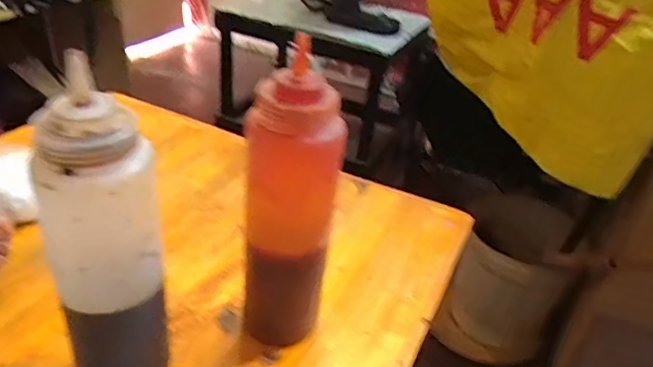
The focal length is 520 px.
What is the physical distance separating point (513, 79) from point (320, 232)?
0.550 metres

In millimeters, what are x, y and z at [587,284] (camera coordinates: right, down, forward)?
(510, 197, 1027)

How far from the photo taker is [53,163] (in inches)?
11.54

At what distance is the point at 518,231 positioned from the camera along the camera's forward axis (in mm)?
1533

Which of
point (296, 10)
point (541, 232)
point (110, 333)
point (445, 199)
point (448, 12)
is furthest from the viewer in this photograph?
point (296, 10)

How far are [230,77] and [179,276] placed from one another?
5.502ft

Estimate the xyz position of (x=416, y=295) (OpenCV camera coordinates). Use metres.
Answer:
(0.092, 0.113, 0.531)

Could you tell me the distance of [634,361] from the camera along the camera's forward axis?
3.496 ft

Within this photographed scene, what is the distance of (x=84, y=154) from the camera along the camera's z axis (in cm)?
29.4

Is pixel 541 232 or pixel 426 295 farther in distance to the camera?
pixel 541 232

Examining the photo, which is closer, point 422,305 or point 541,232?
point 422,305

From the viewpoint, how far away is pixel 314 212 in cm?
38.6

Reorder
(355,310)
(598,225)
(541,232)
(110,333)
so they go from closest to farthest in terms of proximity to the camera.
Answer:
(110,333)
(355,310)
(598,225)
(541,232)

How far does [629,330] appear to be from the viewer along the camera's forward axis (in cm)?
104.9

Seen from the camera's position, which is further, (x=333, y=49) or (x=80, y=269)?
(x=333, y=49)

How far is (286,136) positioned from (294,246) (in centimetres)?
9.2

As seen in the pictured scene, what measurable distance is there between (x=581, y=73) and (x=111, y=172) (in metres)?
0.661

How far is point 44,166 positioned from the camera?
0.964ft

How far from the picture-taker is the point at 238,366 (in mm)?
440

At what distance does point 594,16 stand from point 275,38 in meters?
1.185

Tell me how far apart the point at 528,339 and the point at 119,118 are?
4.188 feet

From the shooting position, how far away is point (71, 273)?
0.327m

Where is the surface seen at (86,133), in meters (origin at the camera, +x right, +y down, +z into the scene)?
(-0.134, -0.028, 0.293)
